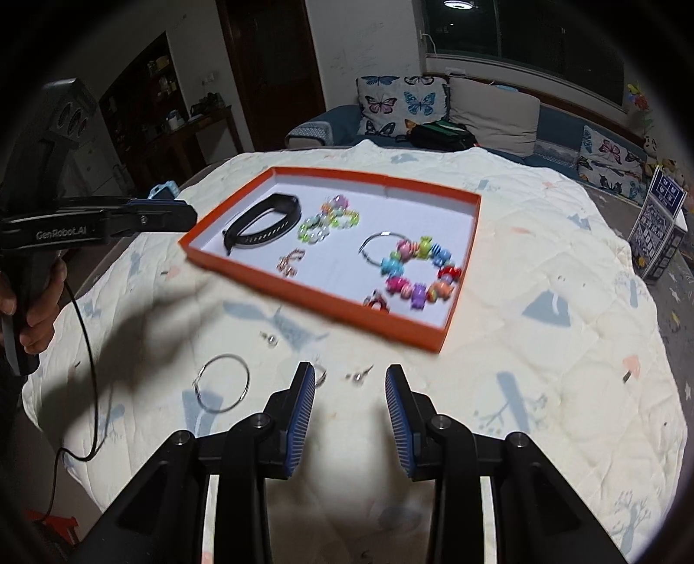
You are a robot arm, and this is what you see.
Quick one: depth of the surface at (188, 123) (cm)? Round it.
166 centimeters.
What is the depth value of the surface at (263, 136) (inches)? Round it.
It's roughly 86 inches from the lens.
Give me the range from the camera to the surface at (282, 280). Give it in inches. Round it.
I'd estimate 8 inches.
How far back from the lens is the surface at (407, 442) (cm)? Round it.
Maybe 7 centimeters.
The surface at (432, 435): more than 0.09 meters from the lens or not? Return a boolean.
false
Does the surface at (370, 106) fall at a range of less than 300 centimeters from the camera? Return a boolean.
true
